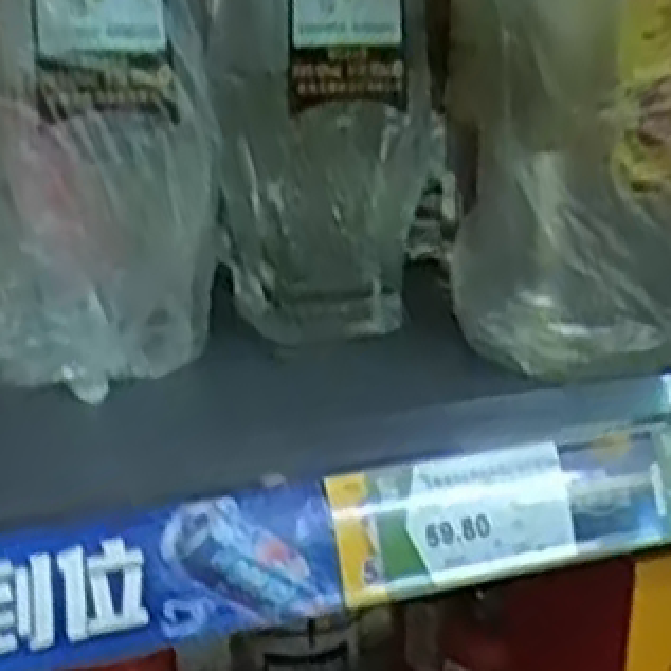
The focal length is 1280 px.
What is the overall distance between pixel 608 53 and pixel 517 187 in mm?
55

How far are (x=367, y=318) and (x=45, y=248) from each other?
132 mm

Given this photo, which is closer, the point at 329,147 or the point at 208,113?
the point at 208,113

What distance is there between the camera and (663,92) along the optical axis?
17.18 inches

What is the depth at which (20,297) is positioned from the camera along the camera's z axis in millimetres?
448

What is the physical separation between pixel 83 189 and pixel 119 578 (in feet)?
0.450

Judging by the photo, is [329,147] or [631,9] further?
[329,147]

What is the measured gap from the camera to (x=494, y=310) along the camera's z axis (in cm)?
47.3

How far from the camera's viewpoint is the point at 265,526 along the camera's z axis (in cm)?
39.3

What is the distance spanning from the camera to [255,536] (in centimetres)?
39.1

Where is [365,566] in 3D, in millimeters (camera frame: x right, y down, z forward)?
(9, 73, 401)

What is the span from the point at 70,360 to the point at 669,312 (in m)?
0.215

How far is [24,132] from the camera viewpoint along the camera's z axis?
431mm

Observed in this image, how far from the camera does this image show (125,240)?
454 millimetres

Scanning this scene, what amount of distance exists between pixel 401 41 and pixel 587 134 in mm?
79

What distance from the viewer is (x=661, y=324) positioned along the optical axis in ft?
1.520

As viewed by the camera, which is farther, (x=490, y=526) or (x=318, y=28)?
(x=318, y=28)

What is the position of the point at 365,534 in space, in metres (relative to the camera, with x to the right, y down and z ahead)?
(0.009, 0.063, 0.402)

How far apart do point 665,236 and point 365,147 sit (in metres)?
0.126

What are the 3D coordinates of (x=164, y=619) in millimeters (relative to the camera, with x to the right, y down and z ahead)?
(-51, 84, 379)

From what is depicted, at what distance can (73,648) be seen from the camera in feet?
1.219
